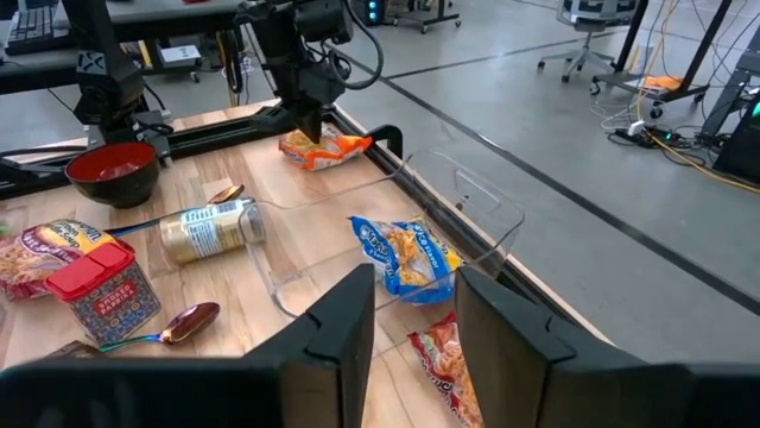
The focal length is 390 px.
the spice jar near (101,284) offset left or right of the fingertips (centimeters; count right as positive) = -26.9
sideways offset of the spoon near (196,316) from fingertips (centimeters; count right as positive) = -19.6
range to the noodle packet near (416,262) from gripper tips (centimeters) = 29.6
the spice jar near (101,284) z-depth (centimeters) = 35.5
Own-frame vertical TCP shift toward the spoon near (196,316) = down
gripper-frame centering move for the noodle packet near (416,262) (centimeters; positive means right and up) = 2.7, -13.1
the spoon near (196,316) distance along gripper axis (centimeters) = 23.0
